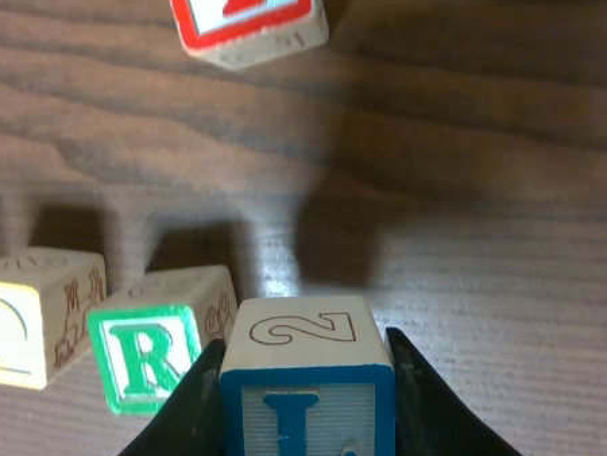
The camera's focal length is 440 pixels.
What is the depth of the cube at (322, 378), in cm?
7.6
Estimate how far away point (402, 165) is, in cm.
12.0
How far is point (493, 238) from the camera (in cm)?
12.0
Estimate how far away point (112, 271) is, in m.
0.14
